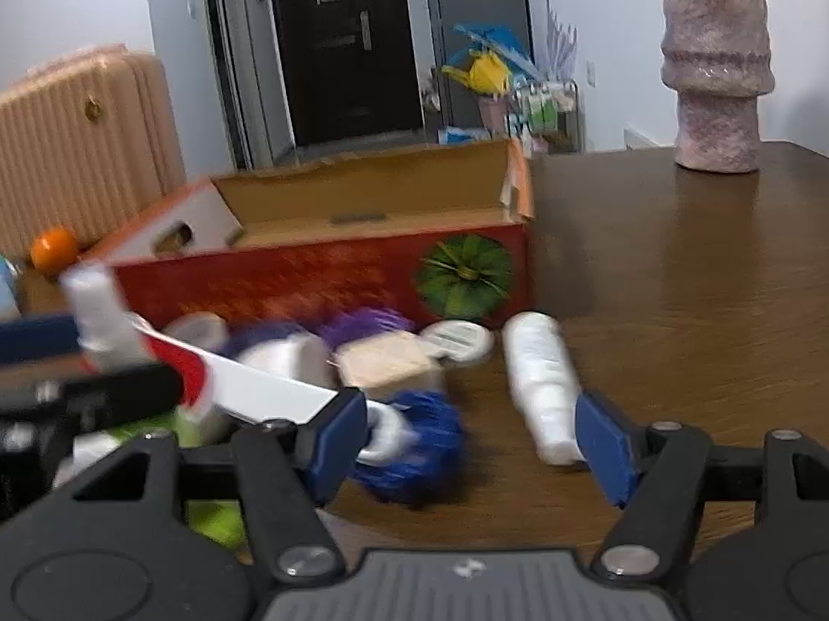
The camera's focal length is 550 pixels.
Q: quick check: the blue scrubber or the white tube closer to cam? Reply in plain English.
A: The blue scrubber is nearer the lens.
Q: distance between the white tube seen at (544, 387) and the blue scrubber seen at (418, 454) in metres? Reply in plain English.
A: 0.068 m
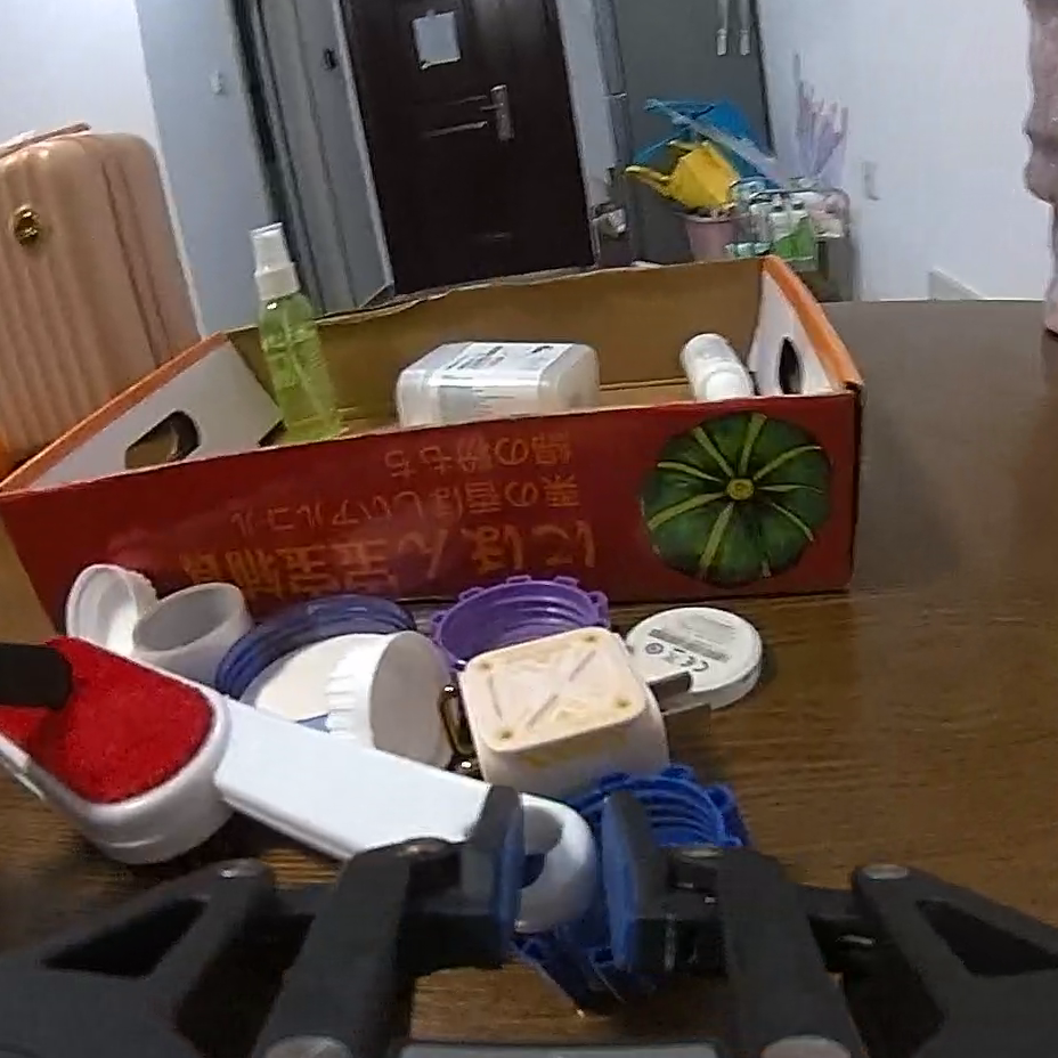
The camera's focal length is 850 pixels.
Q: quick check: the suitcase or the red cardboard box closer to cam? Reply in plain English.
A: The red cardboard box is nearer the lens.
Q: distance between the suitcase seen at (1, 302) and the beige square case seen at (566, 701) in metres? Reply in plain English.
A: 0.548 m
